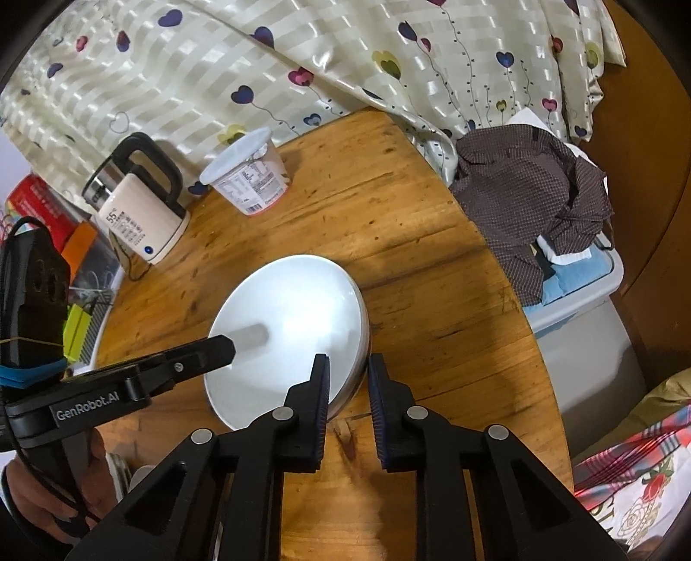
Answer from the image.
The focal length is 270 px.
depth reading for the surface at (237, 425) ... 12.3 cm
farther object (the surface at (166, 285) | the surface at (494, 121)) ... The surface at (494, 121)
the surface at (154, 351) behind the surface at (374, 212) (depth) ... 4.6 cm
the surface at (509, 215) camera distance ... 43.6 cm
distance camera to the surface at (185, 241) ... 42.7 cm
